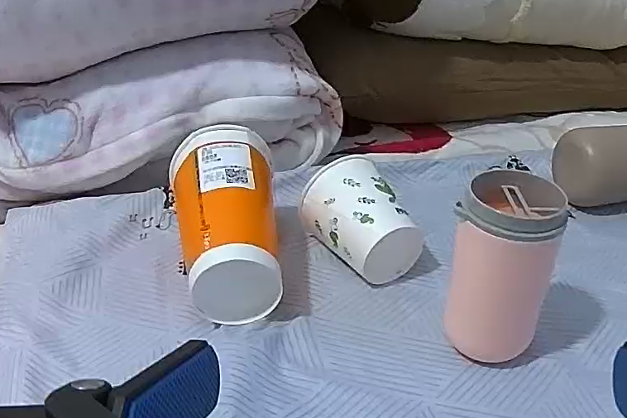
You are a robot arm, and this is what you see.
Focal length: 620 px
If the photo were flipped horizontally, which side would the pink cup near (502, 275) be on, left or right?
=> left
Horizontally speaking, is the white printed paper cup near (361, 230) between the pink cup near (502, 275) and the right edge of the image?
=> no
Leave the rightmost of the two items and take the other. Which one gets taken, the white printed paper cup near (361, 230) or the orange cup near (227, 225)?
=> the orange cup
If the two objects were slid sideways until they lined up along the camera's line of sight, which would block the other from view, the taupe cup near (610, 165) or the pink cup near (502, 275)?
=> the pink cup
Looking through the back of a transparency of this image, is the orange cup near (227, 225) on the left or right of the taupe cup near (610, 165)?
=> right
